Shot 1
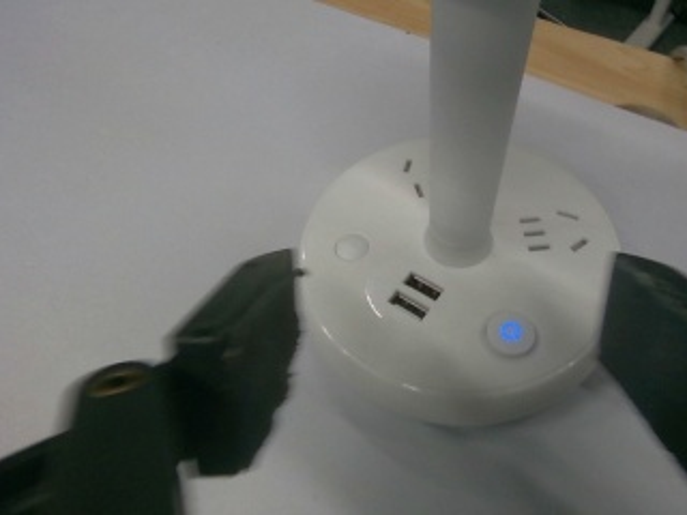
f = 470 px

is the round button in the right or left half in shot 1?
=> right
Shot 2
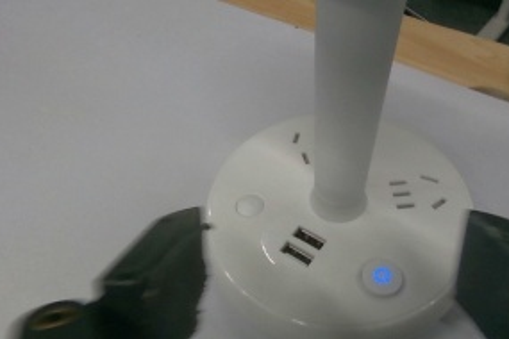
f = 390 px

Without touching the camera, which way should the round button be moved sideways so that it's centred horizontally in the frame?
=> left
